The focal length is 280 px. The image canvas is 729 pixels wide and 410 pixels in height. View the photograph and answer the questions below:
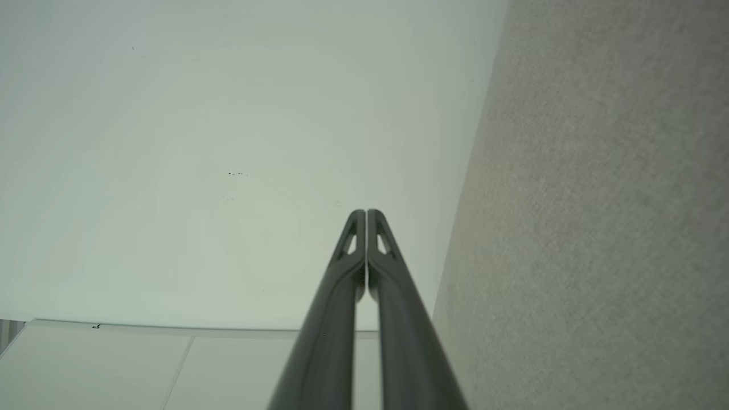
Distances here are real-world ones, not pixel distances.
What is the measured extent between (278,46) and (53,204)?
2.834ft

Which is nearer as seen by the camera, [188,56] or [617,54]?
[617,54]

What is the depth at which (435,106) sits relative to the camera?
0.58m

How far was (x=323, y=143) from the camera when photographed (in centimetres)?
64.7

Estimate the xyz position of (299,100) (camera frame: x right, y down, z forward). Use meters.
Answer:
(-0.135, -0.217, 0.591)

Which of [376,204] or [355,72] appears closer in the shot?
[355,72]

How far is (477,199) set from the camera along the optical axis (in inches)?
14.68

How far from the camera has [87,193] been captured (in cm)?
77.2

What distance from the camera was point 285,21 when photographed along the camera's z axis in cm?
50.6

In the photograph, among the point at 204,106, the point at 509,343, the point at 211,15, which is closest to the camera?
the point at 509,343

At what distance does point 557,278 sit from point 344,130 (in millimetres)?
508

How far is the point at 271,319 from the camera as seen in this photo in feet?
3.62

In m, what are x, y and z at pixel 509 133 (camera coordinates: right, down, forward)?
(0.153, -0.072, 0.288)

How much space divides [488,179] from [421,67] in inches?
12.18

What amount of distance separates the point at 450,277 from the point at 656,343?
0.37 metres

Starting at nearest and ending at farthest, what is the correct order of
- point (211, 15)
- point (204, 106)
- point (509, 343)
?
1. point (509, 343)
2. point (211, 15)
3. point (204, 106)

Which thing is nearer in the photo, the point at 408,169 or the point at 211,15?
the point at 211,15

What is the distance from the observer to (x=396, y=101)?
57.9 cm

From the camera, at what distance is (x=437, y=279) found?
894mm

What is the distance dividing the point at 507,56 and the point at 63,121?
37.50 inches

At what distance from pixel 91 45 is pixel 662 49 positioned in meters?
0.86

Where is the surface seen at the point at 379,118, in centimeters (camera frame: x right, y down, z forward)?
(3.6, -18.2, 60.2)

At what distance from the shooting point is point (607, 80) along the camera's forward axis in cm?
16.3
